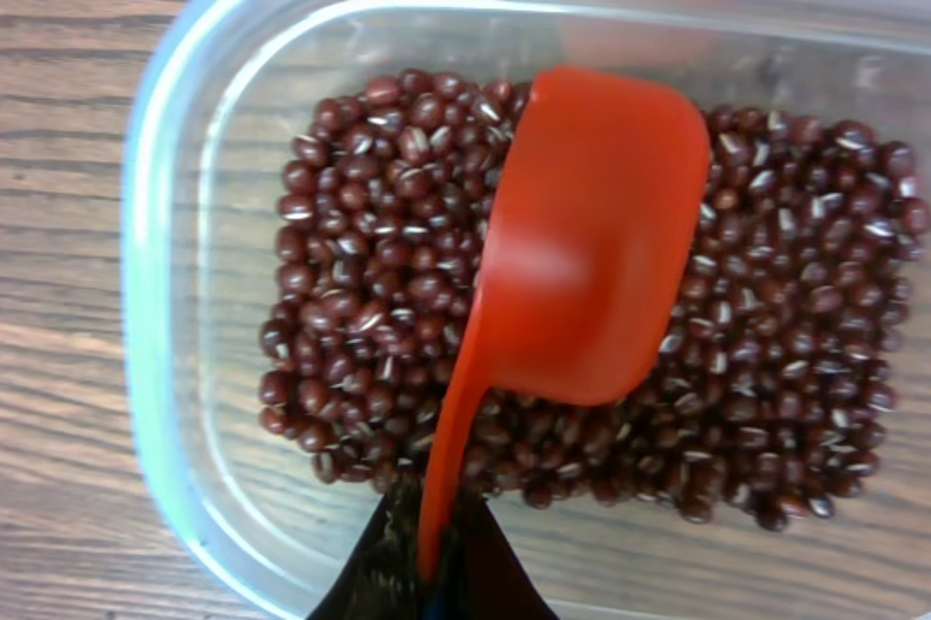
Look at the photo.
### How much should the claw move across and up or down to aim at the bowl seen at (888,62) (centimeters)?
Move 10.8 cm right and 6.9 cm up to align with the bowl.

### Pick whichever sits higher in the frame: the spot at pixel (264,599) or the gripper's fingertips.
The gripper's fingertips are higher in the frame.

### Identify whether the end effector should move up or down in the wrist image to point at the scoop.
Up, in its own frame.

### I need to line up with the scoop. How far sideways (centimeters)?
Close to 2.9 cm right.

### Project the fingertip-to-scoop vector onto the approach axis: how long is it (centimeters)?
Around 2.9 cm forward.

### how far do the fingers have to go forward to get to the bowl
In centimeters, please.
Around 7.7 cm forward.

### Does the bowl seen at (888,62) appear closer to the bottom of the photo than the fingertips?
No.

